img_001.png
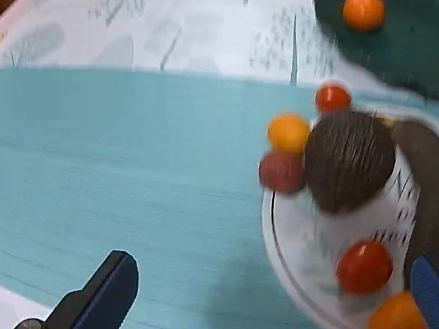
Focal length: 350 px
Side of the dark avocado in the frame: right.
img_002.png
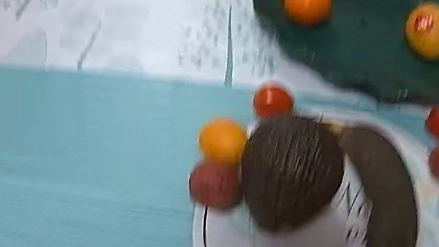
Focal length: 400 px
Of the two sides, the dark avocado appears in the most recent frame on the right.
